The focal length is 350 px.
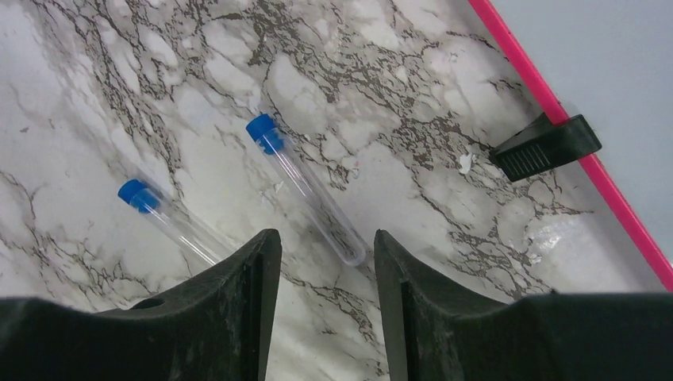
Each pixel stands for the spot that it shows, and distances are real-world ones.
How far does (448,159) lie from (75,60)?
0.199 metres

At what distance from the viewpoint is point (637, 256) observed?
150 mm

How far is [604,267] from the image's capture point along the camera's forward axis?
15.3 cm

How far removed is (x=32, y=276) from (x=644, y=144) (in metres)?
0.318

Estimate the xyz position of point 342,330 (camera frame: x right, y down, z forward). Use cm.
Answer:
(0.2, 7.4, 18.4)

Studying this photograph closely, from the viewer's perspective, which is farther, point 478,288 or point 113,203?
point 113,203

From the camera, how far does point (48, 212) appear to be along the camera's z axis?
204 mm

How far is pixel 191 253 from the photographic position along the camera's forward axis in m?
0.192

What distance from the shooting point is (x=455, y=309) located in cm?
6.6

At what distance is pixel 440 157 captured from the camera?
157mm

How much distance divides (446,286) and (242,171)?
123mm

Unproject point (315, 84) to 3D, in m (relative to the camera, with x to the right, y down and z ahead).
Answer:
(-0.011, -0.050, 0.160)

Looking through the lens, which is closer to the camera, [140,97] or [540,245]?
[540,245]

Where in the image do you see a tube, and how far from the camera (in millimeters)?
[305,186], 171 millimeters

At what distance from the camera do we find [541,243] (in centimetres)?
15.6

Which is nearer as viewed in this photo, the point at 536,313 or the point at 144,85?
the point at 536,313

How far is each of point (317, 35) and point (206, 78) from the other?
59mm

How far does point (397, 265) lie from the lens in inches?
3.90
